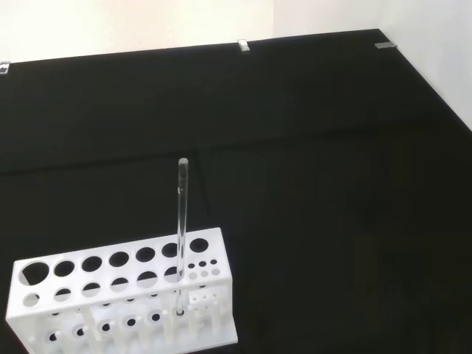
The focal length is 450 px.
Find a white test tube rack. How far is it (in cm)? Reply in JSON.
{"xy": [119, 296], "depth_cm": 46.3}
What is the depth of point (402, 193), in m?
0.702
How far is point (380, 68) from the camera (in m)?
0.969
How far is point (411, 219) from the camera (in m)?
0.665
